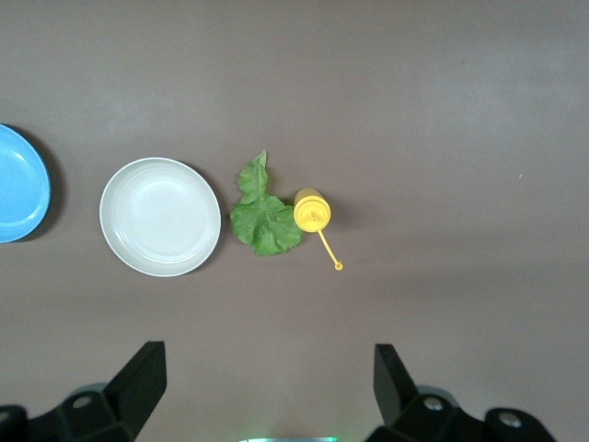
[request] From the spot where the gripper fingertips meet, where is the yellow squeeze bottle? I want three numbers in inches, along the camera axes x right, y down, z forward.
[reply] (1.2, -3.1, 11.4)
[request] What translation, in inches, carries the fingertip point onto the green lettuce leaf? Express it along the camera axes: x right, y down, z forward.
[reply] (-1.8, -2.4, 16.7)
